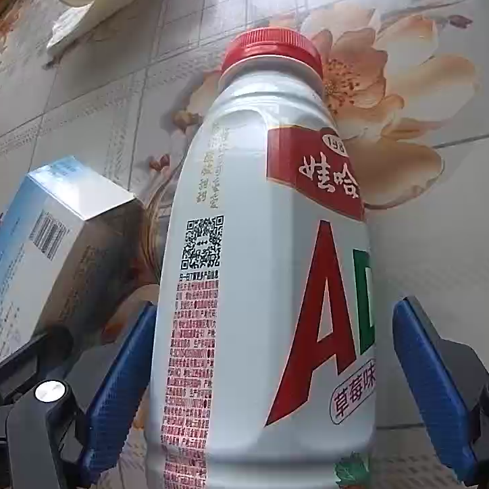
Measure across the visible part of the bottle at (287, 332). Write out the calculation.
Physical size ~ 5.4 cm
Endpoints: (153, 331), (376, 334)
Size in pixels = sqrt((376 - 153)**2 + (334 - 331)**2) = 223 px
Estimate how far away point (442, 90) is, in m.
0.15
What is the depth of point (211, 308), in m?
0.09
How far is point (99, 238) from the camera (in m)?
0.17
